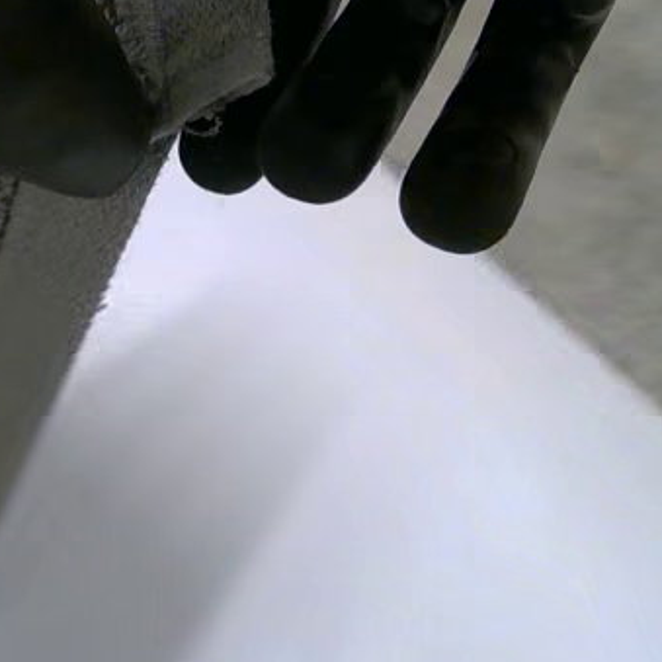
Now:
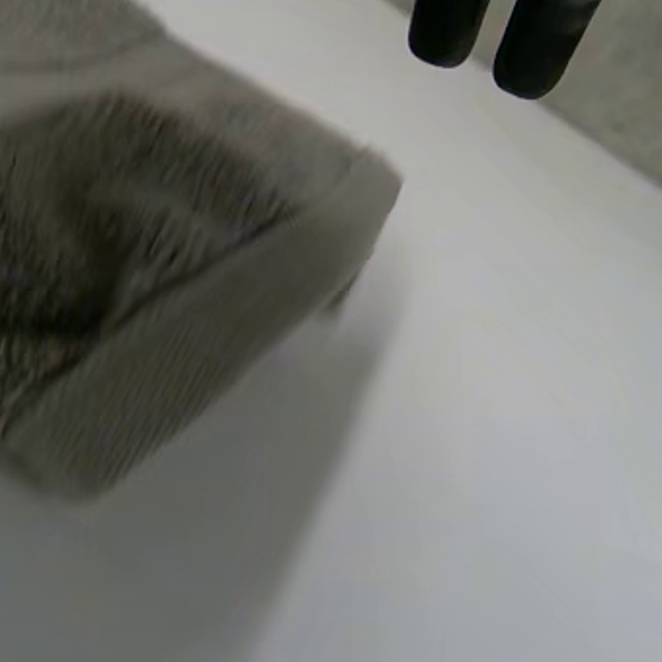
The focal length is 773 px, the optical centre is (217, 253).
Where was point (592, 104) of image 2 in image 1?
[560, 283]
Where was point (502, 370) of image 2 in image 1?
[331, 626]
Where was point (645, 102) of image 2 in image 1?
[609, 291]
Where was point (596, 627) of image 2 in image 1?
out of view
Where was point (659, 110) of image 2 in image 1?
[621, 300]
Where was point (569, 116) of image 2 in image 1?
[537, 290]
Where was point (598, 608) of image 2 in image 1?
out of view
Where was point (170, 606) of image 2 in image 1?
out of view
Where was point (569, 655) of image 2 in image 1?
out of view
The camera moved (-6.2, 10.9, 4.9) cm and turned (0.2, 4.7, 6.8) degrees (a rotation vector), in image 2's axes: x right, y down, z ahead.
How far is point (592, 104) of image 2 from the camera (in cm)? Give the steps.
Match in image 1: (560, 283)
Lens distortion: small
With the camera's turn undone = (560, 283) rotated by (-0.2, -4.7, -6.8) degrees = (488, 249)
Parallax in y = 249 - 104 = 145 px
Pixels from centre = 249 - 253 = -4 px
Depth = (focal length * move down - pixels from centre * move ahead) / parallax = (773 * 10.9 - (-4) * 4.9) / 145 = (8425.7 - (-19.6)) / 145 = 8445.3 / 145 = 58.2 cm
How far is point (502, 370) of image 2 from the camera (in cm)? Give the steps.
Match in image 1: (331, 626)
Lens distortion: small
With the camera's turn undone = (331, 626) rotated by (-0.2, -4.7, -6.8) degrees = (310, 613)
Parallax in y = 613 - 370 = 243 px
Pixels from centre = 613 - 253 = 360 px
Depth = (focal length * move down - pixels from centre * move ahead) / parallax = (773 * 10.9 - 360 * 4.9) / 243 = (8425.7 - 1764) / 243 = 6661.7 / 243 = 27.4 cm
